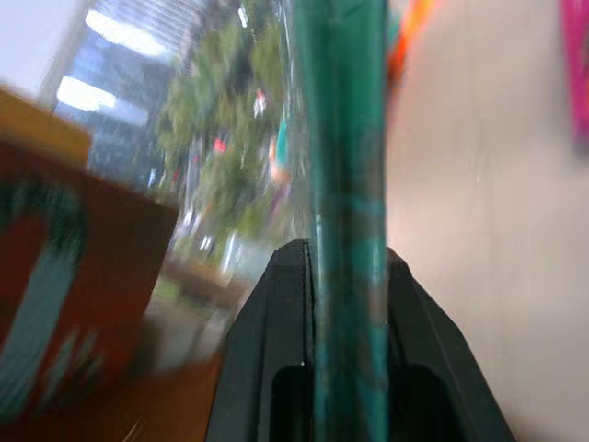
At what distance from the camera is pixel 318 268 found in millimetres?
63

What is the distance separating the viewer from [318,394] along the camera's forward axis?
0.201 feet

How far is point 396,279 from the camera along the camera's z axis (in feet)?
0.241

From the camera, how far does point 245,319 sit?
0.065 meters

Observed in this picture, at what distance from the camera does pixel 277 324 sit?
6.3 centimetres

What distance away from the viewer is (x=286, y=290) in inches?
2.74

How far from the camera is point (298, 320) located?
64 mm

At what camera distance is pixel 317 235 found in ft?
0.204

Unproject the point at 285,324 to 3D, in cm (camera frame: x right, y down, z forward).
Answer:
(-0.1, 1.8, 6.3)

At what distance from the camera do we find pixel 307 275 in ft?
0.237
